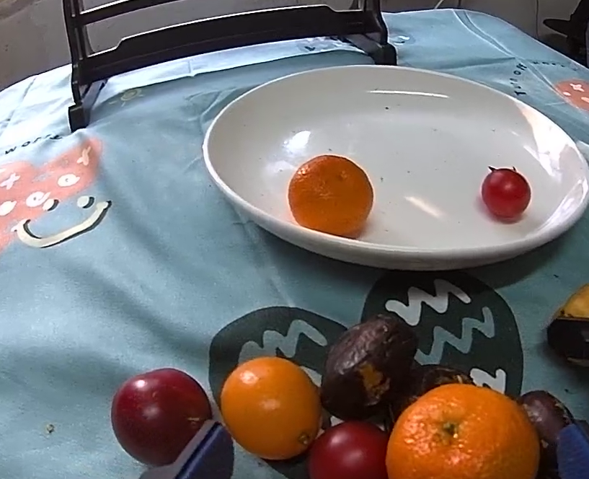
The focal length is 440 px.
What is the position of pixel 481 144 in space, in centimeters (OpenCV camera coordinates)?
(14.3, -7.8, 32.2)

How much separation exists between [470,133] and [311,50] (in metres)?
0.289

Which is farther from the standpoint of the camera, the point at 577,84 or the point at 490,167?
the point at 577,84

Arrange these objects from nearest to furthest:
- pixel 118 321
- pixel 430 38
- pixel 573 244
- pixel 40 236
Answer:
pixel 118 321
pixel 573 244
pixel 40 236
pixel 430 38

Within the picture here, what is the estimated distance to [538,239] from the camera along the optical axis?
7.49 inches

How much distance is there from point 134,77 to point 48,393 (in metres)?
0.428

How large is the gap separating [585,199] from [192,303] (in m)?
0.225

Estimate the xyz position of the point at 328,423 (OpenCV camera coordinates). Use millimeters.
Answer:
(11, 68, 155)

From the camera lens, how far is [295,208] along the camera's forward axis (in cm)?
23.1

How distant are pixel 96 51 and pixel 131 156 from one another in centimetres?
84.5

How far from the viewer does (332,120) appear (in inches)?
13.77

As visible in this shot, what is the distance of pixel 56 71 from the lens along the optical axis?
0.592 meters

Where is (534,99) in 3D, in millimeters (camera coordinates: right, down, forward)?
(230, -149, 382)

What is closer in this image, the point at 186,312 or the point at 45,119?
the point at 186,312

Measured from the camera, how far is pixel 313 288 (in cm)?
22.1

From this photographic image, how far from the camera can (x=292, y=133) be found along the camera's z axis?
0.332 metres

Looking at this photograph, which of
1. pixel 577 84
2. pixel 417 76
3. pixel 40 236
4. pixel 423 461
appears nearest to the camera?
pixel 423 461

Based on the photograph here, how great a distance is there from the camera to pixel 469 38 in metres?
0.547

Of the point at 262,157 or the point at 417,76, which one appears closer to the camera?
the point at 262,157

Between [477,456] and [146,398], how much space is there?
113 millimetres

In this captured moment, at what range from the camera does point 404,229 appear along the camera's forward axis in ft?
0.797

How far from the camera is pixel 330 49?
1.790ft

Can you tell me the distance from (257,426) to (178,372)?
0.039 metres
